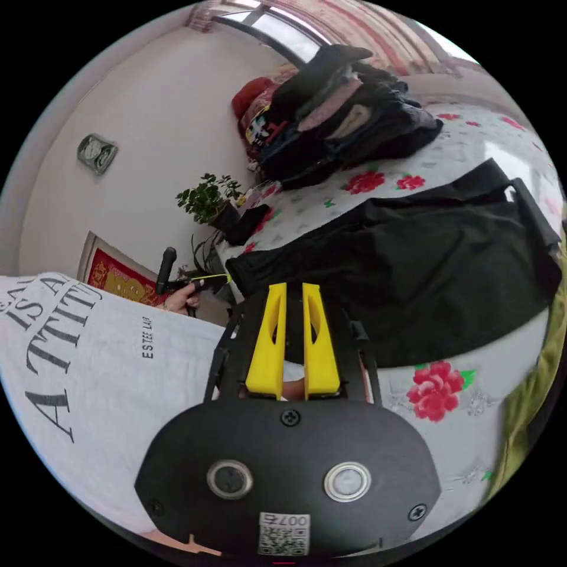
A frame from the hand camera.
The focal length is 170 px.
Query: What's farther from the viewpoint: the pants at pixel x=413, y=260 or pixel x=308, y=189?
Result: pixel x=308, y=189
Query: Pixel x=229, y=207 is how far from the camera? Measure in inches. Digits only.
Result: 32.0
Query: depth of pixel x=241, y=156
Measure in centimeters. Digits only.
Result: 101.2
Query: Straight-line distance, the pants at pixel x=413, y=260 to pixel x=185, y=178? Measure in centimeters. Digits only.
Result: 136.3
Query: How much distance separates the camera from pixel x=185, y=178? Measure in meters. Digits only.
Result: 0.902
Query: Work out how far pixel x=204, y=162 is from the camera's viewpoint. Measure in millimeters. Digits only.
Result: 910
